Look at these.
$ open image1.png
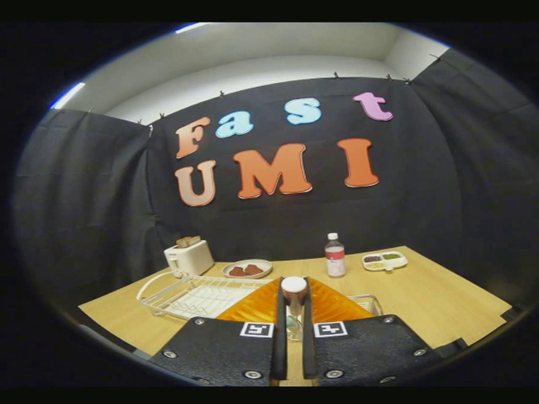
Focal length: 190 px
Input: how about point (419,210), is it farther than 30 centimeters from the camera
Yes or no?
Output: yes
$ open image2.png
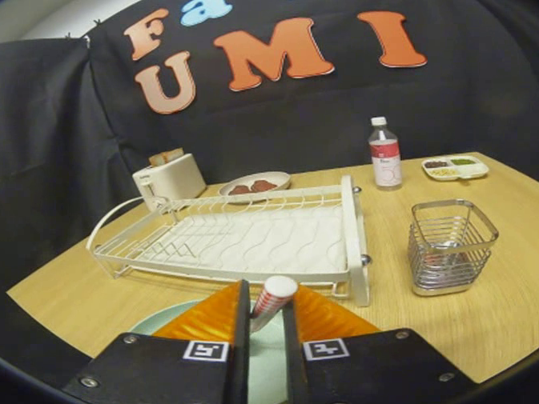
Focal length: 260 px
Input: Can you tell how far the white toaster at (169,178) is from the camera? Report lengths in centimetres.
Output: 67.5 centimeters
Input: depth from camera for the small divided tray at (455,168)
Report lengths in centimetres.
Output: 51.1 centimeters
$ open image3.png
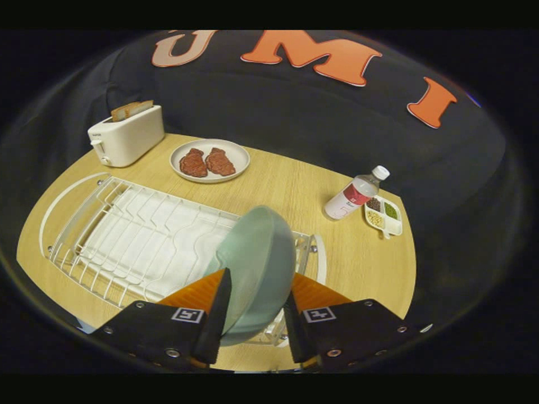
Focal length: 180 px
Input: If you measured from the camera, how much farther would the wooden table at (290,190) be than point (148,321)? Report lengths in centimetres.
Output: 42.0 centimeters
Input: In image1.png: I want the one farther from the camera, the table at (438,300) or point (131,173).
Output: point (131,173)
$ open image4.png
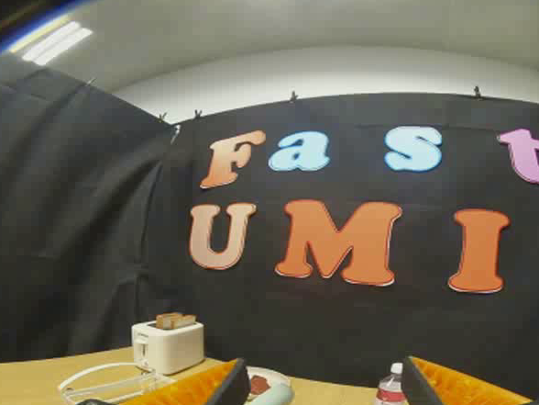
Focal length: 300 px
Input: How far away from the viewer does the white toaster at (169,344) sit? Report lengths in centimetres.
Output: 64.6 centimeters
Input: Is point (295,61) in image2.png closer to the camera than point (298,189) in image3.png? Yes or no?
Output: no
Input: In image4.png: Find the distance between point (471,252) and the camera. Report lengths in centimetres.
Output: 65.4 centimeters
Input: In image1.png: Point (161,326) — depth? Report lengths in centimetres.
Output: 35.1 centimeters
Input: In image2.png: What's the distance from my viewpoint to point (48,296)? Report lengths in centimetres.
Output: 38.4 centimeters
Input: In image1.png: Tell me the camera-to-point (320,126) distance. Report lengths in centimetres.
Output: 82.4 centimeters
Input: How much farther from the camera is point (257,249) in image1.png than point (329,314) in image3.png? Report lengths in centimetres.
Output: 85.9 centimeters
